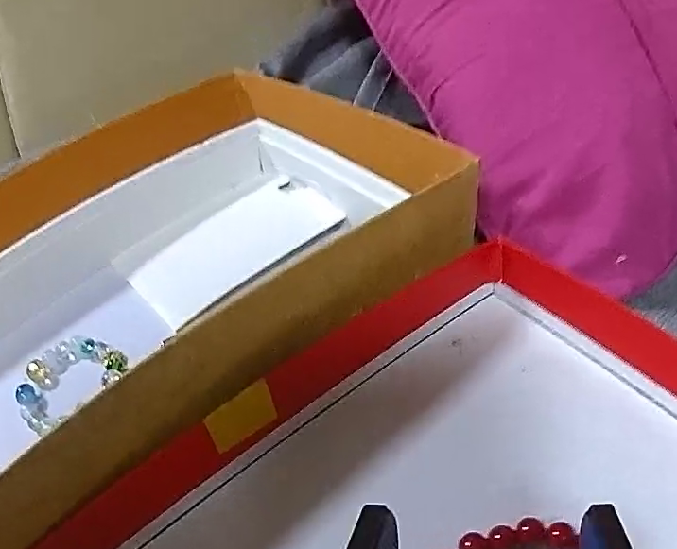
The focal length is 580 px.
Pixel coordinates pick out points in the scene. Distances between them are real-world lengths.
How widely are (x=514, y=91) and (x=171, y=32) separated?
0.788ft

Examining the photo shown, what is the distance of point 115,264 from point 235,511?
159mm

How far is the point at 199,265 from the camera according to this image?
27.6 cm

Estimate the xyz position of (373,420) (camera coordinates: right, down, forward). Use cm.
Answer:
(1.2, 5.2, 20.1)

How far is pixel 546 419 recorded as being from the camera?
19.2 centimetres

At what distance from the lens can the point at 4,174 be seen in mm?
300

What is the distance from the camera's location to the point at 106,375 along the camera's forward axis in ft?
0.76

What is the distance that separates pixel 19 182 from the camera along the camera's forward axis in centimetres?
28.5

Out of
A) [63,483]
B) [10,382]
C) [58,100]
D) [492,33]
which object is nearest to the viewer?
[63,483]

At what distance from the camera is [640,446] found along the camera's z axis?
17.7 cm

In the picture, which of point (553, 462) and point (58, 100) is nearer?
point (553, 462)

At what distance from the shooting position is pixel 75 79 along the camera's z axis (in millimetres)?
336

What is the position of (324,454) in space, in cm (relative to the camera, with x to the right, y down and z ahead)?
(-0.6, 6.1, 19.4)

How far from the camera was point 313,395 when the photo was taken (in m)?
0.20

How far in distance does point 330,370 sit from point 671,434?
127 mm

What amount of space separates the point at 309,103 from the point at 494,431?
20.2cm

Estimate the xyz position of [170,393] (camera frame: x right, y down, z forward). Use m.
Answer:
(-0.053, 0.034, 0.172)

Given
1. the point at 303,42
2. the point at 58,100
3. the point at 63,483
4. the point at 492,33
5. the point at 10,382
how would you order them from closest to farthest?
the point at 63,483
the point at 10,382
the point at 492,33
the point at 58,100
the point at 303,42

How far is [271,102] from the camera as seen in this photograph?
33.6 centimetres

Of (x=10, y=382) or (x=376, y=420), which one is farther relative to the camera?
(x=10, y=382)

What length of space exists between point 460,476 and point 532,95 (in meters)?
0.18

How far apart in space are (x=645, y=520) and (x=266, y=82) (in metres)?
0.30

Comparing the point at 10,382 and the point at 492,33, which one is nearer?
the point at 10,382
